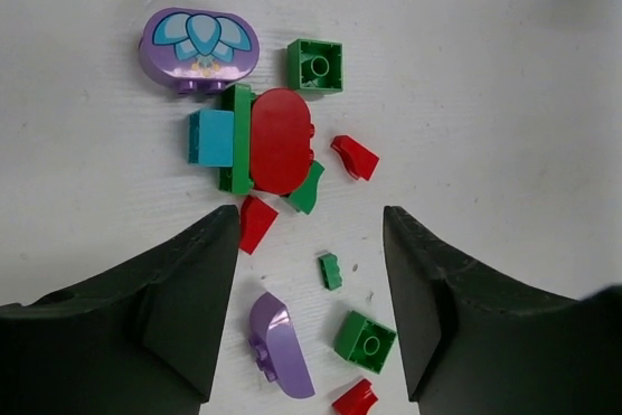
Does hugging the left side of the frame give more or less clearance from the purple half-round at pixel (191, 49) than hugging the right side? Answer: Less.
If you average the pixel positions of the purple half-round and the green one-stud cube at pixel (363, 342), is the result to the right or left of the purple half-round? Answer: Right.
